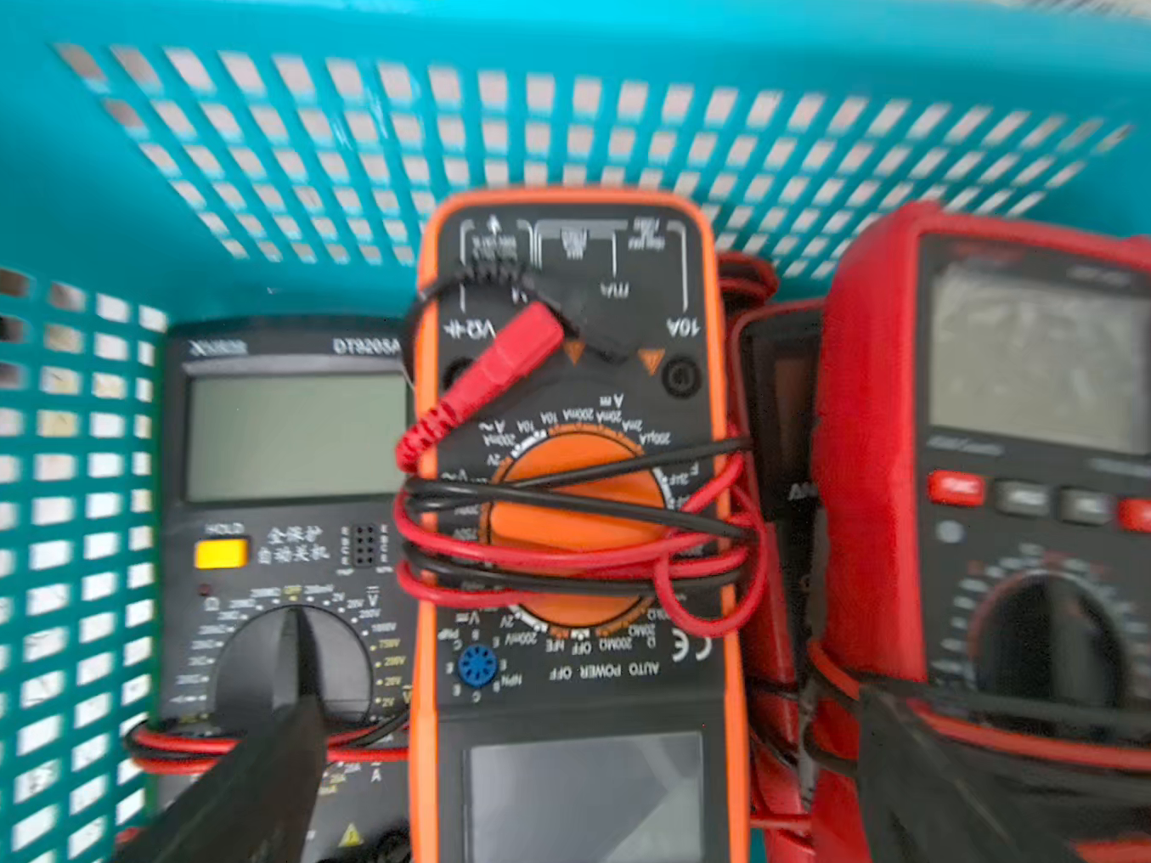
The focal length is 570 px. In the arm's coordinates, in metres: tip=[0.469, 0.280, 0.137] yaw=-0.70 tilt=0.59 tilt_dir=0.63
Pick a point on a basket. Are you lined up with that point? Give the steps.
Basket: at (35, 5)
Going straight down, the gripper lands at: (555, 657)
Gap right in the image ≈ -0.105 m
Gap up in the image ≈ 0.121 m
Image right, in the arm's axes = (cos(yaw), sin(yaw)) = (cos(-0.70), sin(-0.70)) = (0.765, -0.644)
Image up, in the arm's axes = (-sin(yaw), cos(yaw)) = (0.644, 0.765)
Move = gap right × image right + gap up × image up = -0.105 × (0.765, -0.644) + 0.121 × (0.644, 0.765) = (-0.002, 0.160) m
Goal = tip + move = (0.469, 0.280) + (-0.002, 0.160) = (0.467, 0.440) m
Length of the move = √((-0.002)² + 0.160²) = 0.160 m
Lined up (within 0.02 m)? 0.160 ≥ 0.02, so no
